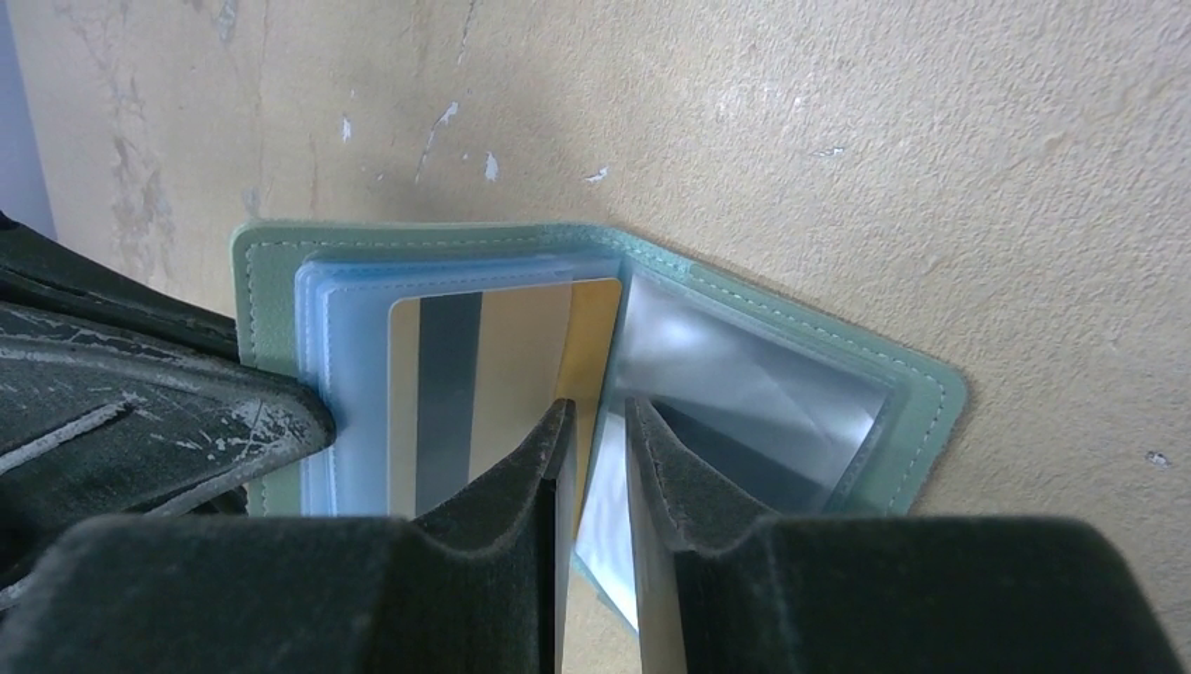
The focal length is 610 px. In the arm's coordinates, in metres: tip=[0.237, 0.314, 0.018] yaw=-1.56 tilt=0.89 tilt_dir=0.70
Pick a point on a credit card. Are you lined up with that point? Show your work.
Credit card: pixel (479, 381)
Spot straight below the gripper: (621, 400)
Gap right in the image: about -0.012 m
Gap up in the image: about 0.012 m
Image right, in the arm's axes = (cos(yaw), sin(yaw)) = (cos(-1.56), sin(-1.56)) = (0.011, -1.000)
Image up, in the arm's axes = (-sin(yaw), cos(yaw)) = (1.000, 0.011)
Move = gap right * image right + gap up * image up = -0.012 * (0.011, -1.000) + 0.012 * (1.000, 0.011) = (0.012, 0.012) m
New position = tip + move = (0.237, 0.314) + (0.012, 0.012) = (0.249, 0.326) m
Distance to move = sqrt(0.012^2 + 0.012^2) = 0.017 m
Lined up (within 0.02 m)? 0.017 < 0.02, so yes
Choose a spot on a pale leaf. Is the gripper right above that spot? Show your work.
Pale leaf: pixel (604, 513)
Spot straight below the gripper: (621, 400)
Gap right in the image: about -0.006 m
Gap up in the image: about -0.035 m
Image right, in the arm's axes = (cos(yaw), sin(yaw)) = (cos(-1.56), sin(-1.56)) = (0.011, -1.000)
Image up, in the arm's axes = (-sin(yaw), cos(yaw)) = (1.000, 0.011)
Move = gap right * image right + gap up * image up = -0.006 * (0.011, -1.000) + (-0.035) * (1.000, 0.011) = (-0.035, 0.006) m
New position = tip + move = (0.237, 0.314) + (-0.035, 0.006) = (0.202, 0.320) m
Distance to move = sqrt((-0.035)^2 + 0.006^2) = 0.036 m
Lined up (within 0.02 m)? 0.036 >= 0.02, so no
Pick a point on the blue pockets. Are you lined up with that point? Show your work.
Blue pockets: pixel (344, 381)
Spot straight below the gripper: (621, 400)
Gap right in the image: about -0.018 m
Gap up in the image: about 0.017 m
Image right, in the arm's axes = (cos(yaw), sin(yaw)) = (cos(-1.56), sin(-1.56)) = (0.011, -1.000)
Image up, in the arm's axes = (-sin(yaw), cos(yaw)) = (1.000, 0.011)
Move = gap right * image right + gap up * image up = -0.018 * (0.011, -1.000) + 0.017 * (1.000, 0.011) = (0.017, 0.018) m
New position = tip + move = (0.237, 0.314) + (0.017, 0.018) = (0.254, 0.332) m
Distance to move = sqrt(0.017^2 + 0.018^2) = 0.025 m
Lined up (within 0.02 m)? 0.025 >= 0.02, so no
